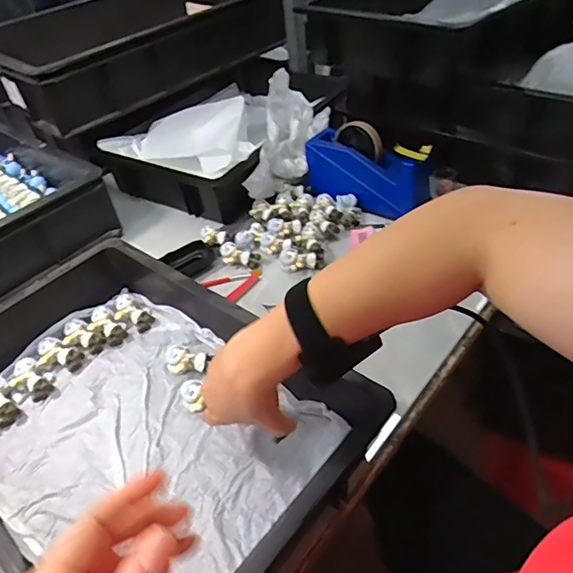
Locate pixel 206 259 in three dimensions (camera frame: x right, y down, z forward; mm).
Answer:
(-118, -40, 721)

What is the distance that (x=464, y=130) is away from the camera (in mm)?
662

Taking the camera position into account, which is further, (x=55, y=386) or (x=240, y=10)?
(x=240, y=10)

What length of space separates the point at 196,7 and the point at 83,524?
113.8cm

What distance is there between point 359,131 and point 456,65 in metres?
0.160

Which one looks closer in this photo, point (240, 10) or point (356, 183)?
point (356, 183)

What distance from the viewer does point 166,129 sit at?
34.54 inches

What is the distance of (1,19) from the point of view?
5.655 ft

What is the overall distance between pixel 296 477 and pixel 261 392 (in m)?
0.137

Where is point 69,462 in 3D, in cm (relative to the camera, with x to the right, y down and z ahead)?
(-22.0, 17.9, 49.5)

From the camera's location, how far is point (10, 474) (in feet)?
1.611

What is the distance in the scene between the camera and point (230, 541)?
1.386ft

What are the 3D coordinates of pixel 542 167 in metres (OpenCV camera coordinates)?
(0.318, -0.148, 0.605)

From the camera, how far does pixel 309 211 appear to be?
0.749 m

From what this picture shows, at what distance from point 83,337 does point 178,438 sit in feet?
0.655

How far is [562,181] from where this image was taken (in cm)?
61.2

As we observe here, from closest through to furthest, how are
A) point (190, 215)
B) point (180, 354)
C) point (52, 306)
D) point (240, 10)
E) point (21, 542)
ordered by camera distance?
point (21, 542), point (180, 354), point (52, 306), point (190, 215), point (240, 10)

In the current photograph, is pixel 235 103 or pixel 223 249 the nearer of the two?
pixel 223 249

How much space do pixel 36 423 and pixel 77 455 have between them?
73 millimetres

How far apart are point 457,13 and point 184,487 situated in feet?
2.478

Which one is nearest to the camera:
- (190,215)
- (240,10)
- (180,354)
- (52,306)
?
(180,354)

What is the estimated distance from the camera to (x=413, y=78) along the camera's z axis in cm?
64.0

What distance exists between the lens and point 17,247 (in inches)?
27.27
